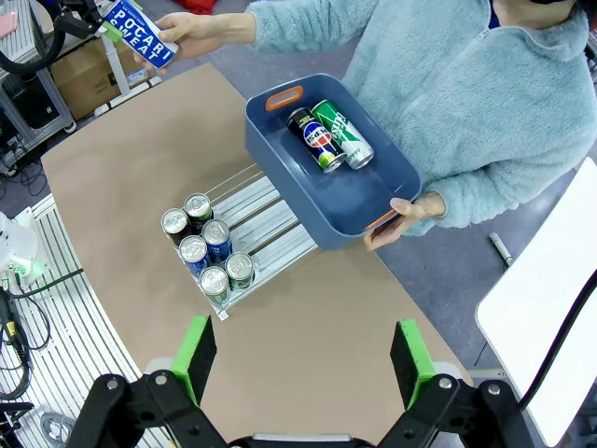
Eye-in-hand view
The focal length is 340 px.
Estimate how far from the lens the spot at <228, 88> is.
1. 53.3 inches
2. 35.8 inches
2
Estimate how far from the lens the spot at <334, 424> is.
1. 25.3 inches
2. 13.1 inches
1
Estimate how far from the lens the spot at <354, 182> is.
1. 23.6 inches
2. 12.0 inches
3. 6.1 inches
1
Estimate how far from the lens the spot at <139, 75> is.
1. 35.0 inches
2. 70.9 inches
2
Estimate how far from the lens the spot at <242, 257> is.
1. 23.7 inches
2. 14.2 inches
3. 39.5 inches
1
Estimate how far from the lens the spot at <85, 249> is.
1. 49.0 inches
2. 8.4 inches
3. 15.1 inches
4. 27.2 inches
4
